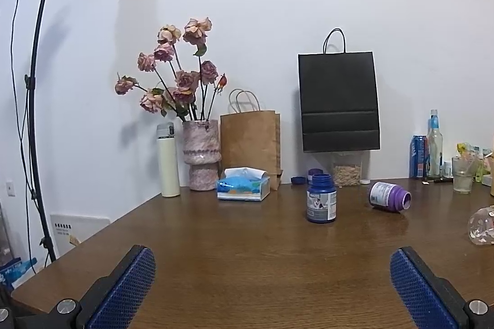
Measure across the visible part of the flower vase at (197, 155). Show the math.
Actual size ≈ 12.4 cm
Endpoints: (184, 156), (220, 154)
Apparent size = √((220 - 184)² + (156 - 154)²) = 36 px
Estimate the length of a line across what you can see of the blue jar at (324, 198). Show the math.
Actual size ≈ 6.1 cm
Endpoints: (306, 198), (336, 198)
Apparent size = 336 - 306 = 30 px
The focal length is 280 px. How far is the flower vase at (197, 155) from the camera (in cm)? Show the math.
Distance from the camera = focal length · actual size / apparent size = 280 · 12.4 / 36 = 96.4 cm
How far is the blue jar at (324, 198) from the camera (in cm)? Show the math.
Distance from the camera = focal length · actual size / apparent size = 280 · 6.1 / 30 = 56.9 cm
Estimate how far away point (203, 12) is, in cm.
92.5
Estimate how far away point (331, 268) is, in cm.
38.1
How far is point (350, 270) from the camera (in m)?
0.370
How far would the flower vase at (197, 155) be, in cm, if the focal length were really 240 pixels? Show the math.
Distance from the camera = focal length · actual size / apparent size = 240 · 12.4 / 36 = 82.7 cm
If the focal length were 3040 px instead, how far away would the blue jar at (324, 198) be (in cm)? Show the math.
Distance from the camera = focal length · actual size / apparent size = 3040 · 6.1 / 30 = 618.1 cm
